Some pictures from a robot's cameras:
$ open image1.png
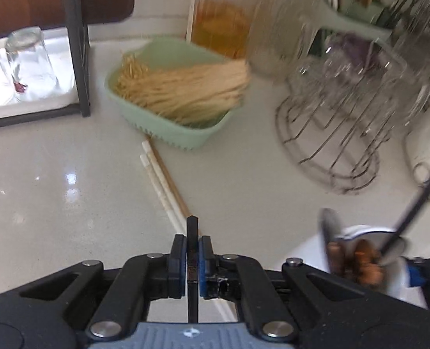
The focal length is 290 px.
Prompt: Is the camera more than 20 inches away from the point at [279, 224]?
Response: nope

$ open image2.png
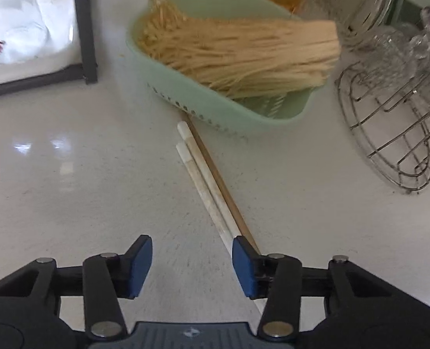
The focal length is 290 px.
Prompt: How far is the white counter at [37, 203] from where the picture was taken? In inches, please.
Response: From the viewpoint of this photo, the white counter at [37, 203] is 6.9 inches away.

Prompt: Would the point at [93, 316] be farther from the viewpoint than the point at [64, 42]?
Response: nope

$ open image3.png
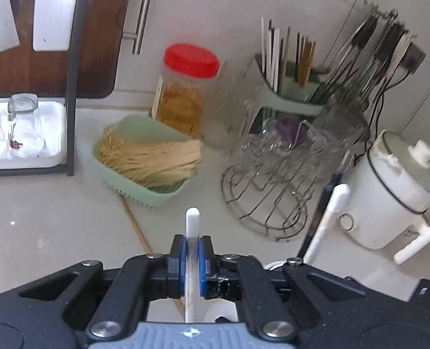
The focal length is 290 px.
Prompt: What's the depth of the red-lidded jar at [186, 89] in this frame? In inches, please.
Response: Relative to the camera, the red-lidded jar at [186, 89] sits at a depth of 17.8 inches.

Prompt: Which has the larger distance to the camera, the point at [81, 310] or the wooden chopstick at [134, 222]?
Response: Between the point at [81, 310] and the wooden chopstick at [134, 222], the object deeper in the scene is the wooden chopstick at [134, 222].

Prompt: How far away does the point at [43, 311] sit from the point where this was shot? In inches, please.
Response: The estimated depth of the point at [43, 311] from the camera is 2.4 inches.

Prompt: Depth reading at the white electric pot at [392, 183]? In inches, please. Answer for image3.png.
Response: The white electric pot at [392, 183] has a depth from the camera of 17.1 inches.

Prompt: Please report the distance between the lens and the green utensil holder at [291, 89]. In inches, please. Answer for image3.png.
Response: Measured from the camera, the green utensil holder at [291, 89] is 21.8 inches away.

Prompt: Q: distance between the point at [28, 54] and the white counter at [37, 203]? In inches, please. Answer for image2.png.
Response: As the crow flies, the point at [28, 54] to the white counter at [37, 203] is 5.3 inches.

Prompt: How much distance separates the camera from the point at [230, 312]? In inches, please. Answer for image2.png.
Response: Relative to the camera, the point at [230, 312] sits at a depth of 7.2 inches.

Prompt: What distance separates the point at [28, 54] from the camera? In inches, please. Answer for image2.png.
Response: Looking through the camera, the point at [28, 54] is about 7.9 inches away.

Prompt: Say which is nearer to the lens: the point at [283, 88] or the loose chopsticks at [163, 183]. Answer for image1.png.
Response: Checking the point at [283, 88] against the loose chopsticks at [163, 183], the one with less depth is the loose chopsticks at [163, 183].

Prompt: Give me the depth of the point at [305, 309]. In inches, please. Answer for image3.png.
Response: Seen from the camera, the point at [305, 309] lies at a depth of 3.1 inches.

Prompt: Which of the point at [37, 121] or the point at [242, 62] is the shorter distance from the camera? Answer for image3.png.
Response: In the comparison between the point at [37, 121] and the point at [242, 62], the closer to the camera is the point at [37, 121].

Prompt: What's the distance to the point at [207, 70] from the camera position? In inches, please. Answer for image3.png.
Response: The z-distance from the camera to the point at [207, 70] is 17.3 inches.

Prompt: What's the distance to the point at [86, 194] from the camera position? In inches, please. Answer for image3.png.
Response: The depth of the point at [86, 194] is 15.3 inches.

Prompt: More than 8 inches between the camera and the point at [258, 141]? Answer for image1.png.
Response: yep

